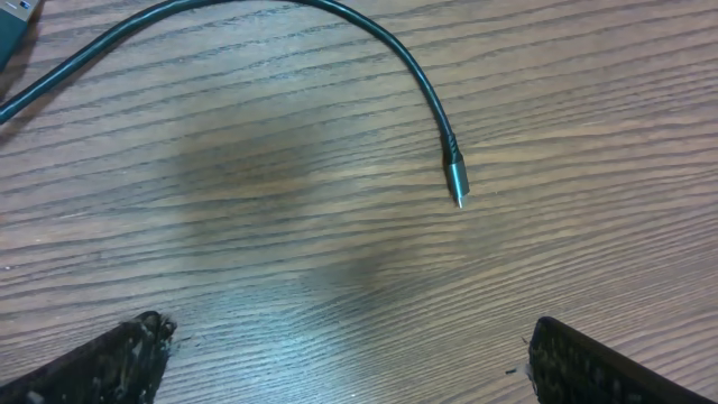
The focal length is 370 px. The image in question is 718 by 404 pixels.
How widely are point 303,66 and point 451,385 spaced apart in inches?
8.64

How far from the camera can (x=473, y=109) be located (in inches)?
8.06

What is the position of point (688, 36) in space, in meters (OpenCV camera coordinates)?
(0.211, -0.104, 0.230)

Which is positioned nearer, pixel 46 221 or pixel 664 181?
pixel 46 221

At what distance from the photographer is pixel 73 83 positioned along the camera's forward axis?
157 millimetres

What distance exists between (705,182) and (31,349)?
1.395 ft

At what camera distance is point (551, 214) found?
0.233 m

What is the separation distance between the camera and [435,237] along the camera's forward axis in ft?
0.708

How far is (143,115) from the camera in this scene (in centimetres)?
16.6

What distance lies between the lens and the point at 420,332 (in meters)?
0.227

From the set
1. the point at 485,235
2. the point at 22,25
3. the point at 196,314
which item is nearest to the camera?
the point at 22,25

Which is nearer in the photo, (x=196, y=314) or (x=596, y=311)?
(x=196, y=314)

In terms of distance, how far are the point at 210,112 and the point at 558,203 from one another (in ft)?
0.696

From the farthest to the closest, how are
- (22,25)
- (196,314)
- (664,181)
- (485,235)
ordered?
(664,181) > (485,235) > (196,314) > (22,25)

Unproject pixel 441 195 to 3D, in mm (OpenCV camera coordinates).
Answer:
(50, -3, 211)

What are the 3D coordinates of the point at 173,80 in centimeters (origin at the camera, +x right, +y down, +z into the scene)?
(-8.4, -5.5, 16.6)

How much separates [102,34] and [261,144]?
0.080 meters

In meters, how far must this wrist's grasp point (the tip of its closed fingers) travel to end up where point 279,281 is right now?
0.112

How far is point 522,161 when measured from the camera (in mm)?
219

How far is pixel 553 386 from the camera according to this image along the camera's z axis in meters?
0.086

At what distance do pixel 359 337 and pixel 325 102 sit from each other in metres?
0.137

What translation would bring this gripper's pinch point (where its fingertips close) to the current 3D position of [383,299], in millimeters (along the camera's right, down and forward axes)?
(16, 24, 121)

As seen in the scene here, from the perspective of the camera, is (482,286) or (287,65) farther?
(482,286)

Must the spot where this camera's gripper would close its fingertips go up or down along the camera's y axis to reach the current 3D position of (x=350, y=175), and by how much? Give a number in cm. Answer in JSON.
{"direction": "up", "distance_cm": 4.8}

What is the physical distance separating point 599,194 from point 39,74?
31.2cm

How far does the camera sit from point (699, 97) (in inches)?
9.52

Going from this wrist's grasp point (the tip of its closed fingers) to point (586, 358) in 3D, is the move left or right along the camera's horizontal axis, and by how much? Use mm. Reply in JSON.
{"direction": "right", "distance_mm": 48}
